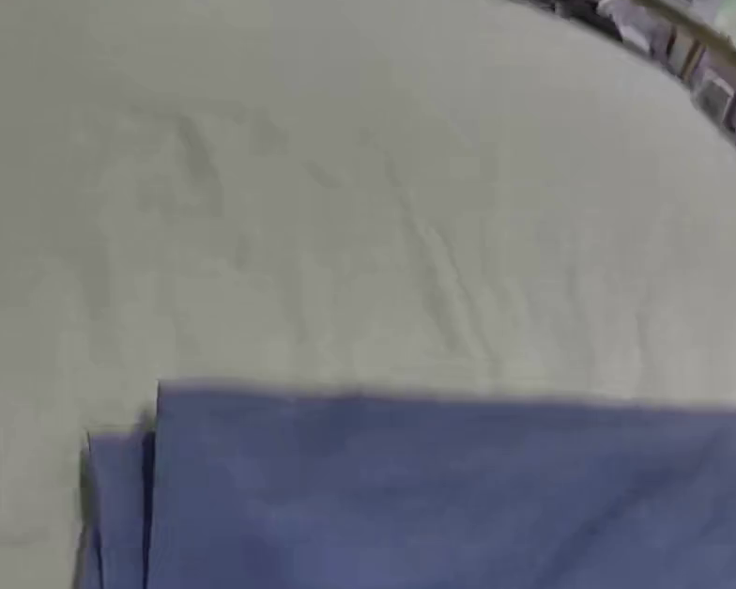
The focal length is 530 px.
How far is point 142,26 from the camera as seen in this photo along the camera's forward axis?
1.408ft

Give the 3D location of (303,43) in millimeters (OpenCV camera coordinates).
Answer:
(-47, -242, 486)

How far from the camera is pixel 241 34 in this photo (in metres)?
0.464

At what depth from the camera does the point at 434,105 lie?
1.511 feet

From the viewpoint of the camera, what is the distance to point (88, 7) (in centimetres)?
44.7

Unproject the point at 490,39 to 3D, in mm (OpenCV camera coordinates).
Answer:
(196, -358, 725)

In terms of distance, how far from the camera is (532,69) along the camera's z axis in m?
0.680

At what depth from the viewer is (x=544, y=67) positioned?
0.719 meters

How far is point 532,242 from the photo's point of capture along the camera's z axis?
356mm

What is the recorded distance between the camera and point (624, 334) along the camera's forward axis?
33.0 centimetres

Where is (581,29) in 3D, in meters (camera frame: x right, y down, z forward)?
(0.540, -0.611, 1.146)

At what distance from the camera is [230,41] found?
44.3cm
